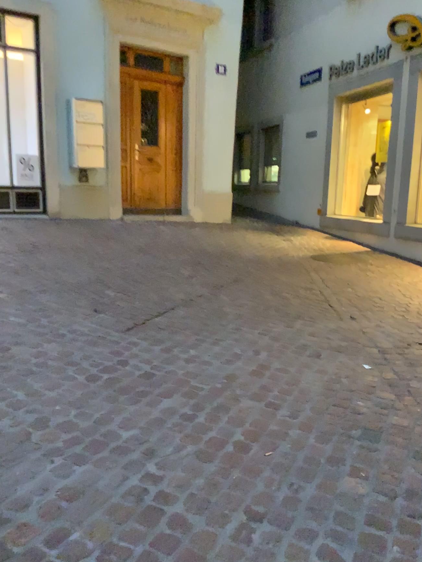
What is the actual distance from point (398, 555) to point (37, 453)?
1.38m

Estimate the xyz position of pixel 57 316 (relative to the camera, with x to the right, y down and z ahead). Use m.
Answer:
(-1.06, 0.25, 3.57)

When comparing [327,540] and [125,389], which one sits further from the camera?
[125,389]

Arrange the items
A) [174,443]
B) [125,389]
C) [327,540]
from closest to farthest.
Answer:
[327,540] < [174,443] < [125,389]

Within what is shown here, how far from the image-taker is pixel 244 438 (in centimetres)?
232

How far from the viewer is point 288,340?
3.55 m

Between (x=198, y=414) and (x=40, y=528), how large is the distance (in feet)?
3.18

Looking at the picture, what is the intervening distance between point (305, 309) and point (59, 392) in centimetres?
234

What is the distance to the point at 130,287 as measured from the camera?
442 centimetres

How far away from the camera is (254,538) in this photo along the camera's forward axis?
5.66 ft

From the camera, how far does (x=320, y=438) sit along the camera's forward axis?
2.36m

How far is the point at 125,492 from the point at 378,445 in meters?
1.16

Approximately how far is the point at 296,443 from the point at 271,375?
719 mm

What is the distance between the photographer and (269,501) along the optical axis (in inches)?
75.0

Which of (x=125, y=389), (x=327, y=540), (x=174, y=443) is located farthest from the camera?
(x=125, y=389)

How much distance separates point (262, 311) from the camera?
414 centimetres

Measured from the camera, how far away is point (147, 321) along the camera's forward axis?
3671mm

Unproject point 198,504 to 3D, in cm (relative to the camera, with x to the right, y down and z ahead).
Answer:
(-4, 81, 186)

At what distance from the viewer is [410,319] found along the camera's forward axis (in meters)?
4.19

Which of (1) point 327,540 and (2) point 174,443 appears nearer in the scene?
(1) point 327,540

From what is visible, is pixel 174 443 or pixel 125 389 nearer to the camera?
pixel 174 443

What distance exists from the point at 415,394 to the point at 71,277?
9.65ft

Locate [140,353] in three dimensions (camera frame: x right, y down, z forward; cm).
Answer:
(-43, 44, 312)
